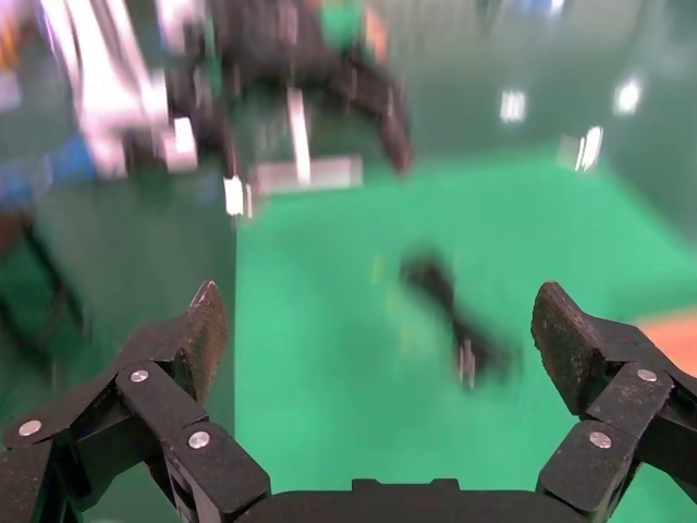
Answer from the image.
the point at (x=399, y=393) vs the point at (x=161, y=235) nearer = the point at (x=399, y=393)
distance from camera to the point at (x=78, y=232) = 1.75 meters
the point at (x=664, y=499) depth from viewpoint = 0.37 meters
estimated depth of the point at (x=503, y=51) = 2.08 meters
